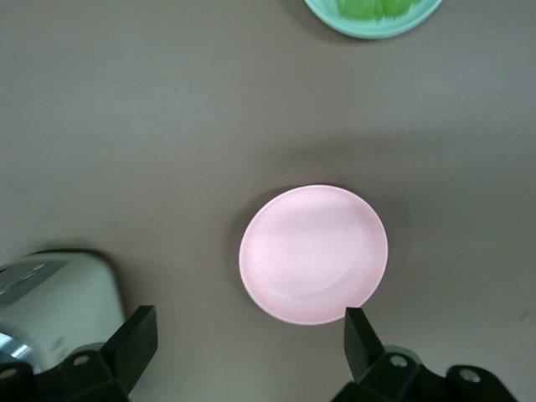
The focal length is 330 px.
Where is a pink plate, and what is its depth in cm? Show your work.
Location: (313, 247)
Edge pixels: (239, 255), (387, 255)
Span in pixels = 387 - 239 = 148 px
Actual span: about 19.8 cm
Distance = focal length * actual span / span in pixels = 330 * 19.8 / 148 = 44.1 cm
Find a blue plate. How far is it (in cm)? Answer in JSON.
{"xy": [383, 28], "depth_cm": 38.1}
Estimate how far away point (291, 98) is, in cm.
40.6
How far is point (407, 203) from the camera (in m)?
0.45
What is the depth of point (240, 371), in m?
0.50
